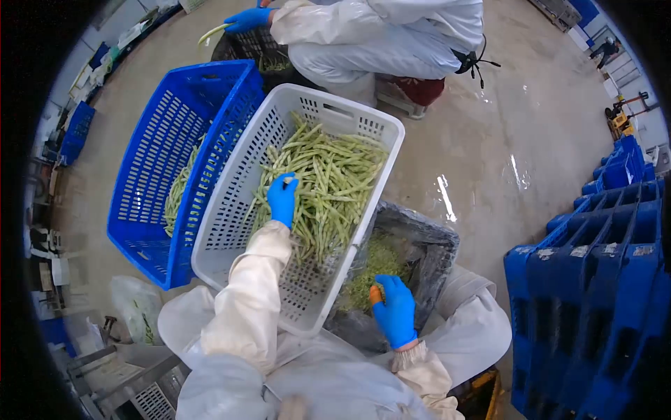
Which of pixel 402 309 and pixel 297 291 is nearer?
pixel 402 309

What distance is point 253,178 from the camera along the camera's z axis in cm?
60.7

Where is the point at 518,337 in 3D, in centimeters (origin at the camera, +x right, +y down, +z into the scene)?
(73.2, 50.1, 63.2)

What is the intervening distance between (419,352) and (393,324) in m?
0.074

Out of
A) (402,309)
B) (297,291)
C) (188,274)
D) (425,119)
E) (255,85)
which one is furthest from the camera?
(425,119)

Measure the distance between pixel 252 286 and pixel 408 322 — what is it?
0.937 feet

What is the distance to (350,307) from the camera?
692 millimetres

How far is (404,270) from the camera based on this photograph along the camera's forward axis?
72.3 centimetres

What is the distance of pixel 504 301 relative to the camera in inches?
27.70

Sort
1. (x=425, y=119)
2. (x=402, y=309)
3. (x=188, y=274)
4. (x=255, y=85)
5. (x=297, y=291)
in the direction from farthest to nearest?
(x=425, y=119) → (x=297, y=291) → (x=255, y=85) → (x=188, y=274) → (x=402, y=309)

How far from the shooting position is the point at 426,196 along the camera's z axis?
76.6 cm

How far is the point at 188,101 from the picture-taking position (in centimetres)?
61.6

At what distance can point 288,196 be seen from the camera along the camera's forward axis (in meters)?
0.461

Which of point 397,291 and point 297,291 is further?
point 297,291

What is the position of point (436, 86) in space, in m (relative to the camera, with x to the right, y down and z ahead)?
(0.289, -0.470, 0.585)

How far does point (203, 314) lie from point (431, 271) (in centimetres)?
60.4

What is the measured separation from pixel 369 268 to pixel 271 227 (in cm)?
37.9

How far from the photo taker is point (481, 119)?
0.751 metres

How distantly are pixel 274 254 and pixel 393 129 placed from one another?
16.01 inches

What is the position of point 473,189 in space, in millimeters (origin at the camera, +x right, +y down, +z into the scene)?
(490, -139, 757)

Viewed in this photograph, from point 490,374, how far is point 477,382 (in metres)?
0.069

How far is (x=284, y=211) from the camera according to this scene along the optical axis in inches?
17.42
